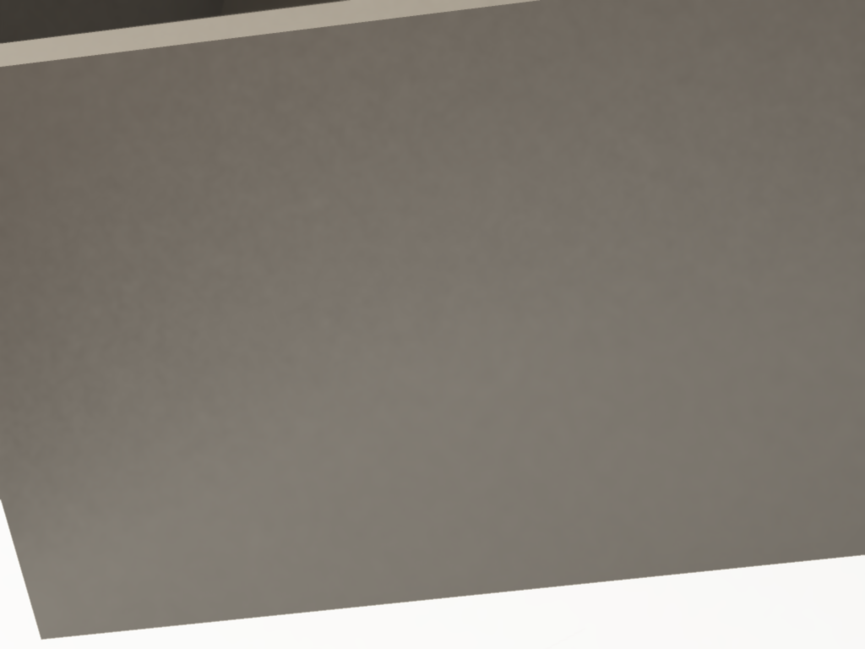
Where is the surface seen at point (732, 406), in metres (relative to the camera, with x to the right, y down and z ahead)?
(0.054, 0.015, 0.413)

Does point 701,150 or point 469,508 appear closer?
point 701,150

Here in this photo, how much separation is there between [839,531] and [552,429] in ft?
0.193

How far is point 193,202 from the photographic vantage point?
392 millimetres

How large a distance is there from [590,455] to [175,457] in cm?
7.6

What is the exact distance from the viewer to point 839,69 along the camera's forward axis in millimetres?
378

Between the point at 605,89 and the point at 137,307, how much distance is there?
0.300 feet

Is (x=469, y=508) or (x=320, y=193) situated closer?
(x=320, y=193)

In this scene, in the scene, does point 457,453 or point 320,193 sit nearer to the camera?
point 320,193

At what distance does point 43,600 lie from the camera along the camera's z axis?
1.436 feet

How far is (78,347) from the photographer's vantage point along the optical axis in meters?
0.408

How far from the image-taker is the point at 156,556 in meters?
0.432

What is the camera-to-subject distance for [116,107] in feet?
1.257

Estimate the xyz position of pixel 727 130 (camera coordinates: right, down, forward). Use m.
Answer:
(0.050, -0.033, 0.384)

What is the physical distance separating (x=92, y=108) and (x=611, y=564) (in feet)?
0.431

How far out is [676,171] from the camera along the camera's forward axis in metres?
0.388

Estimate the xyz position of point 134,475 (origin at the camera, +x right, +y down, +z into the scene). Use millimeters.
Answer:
(-55, 28, 422)

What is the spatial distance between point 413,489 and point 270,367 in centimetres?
3.7

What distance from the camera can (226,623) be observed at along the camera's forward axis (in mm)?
439

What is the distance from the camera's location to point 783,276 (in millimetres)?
399

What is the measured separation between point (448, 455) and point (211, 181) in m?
0.070
